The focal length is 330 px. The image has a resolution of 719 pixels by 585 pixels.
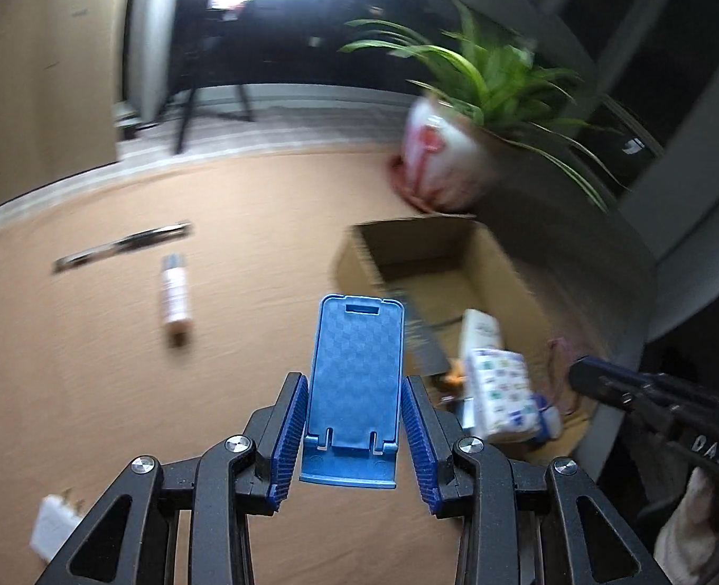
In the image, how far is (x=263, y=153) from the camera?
40.2cm

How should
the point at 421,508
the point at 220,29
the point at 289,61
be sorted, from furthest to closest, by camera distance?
1. the point at 289,61
2. the point at 220,29
3. the point at 421,508

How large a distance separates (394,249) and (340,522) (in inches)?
10.02

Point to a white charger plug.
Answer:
(54,526)

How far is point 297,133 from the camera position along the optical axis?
1.505 feet

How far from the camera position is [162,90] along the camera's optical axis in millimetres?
357

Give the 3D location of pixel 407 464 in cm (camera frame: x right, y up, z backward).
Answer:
(3.9, -13.8, -23.6)

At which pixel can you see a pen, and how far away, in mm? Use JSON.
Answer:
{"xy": [125, 248], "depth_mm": 252}

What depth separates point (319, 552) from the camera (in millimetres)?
175

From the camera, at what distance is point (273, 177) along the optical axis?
374 millimetres

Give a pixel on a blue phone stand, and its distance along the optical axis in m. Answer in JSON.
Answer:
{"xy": [355, 359], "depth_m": 0.126}

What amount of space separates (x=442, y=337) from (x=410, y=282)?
6.6 centimetres

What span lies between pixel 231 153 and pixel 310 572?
460mm

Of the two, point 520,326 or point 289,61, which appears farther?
point 289,61

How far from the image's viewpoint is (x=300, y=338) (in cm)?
26.9

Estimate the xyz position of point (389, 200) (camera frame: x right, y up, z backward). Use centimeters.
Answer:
(4.1, 12.3, -42.4)

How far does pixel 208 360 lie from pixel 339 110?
0.53m

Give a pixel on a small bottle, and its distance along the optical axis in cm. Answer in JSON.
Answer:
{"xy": [176, 295], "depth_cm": 23.0}

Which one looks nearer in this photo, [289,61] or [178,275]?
[178,275]

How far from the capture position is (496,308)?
1.131 ft

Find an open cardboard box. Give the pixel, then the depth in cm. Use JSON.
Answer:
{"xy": [498, 253], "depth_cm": 33.6}

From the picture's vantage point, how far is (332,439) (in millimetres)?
114
